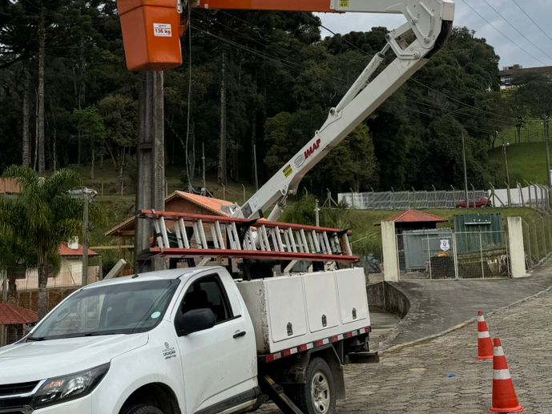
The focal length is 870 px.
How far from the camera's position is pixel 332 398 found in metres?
9.66

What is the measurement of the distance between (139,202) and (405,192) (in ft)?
191

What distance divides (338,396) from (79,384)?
14.1ft

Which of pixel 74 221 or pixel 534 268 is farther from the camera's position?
pixel 534 268

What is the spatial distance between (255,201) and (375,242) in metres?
31.4

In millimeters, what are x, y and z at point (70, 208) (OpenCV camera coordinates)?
(-6383, 19, 26985)

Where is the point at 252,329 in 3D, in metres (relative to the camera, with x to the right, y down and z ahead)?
(-0.22, 1.16, 8.47)

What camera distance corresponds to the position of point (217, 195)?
247ft

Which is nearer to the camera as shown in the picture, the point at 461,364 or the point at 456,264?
the point at 461,364

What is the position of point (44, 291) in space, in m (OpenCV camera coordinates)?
(-6.82, 2.46, 25.90)

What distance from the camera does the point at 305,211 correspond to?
3478 centimetres

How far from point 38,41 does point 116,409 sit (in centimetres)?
6459

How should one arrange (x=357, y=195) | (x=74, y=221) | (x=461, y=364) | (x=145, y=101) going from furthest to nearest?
(x=357, y=195), (x=74, y=221), (x=461, y=364), (x=145, y=101)

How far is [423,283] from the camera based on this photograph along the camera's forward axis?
29.9 meters

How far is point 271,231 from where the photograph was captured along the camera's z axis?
979cm

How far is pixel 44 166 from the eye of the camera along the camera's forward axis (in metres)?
79.3

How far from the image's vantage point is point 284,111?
76528mm

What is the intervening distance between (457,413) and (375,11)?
195 inches

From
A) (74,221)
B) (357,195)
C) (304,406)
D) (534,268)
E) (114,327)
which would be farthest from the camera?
(357,195)

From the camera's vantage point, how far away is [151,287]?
792 cm

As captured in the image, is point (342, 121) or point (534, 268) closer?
point (342, 121)

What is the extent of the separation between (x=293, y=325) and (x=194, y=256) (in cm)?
137

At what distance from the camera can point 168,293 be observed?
771 centimetres
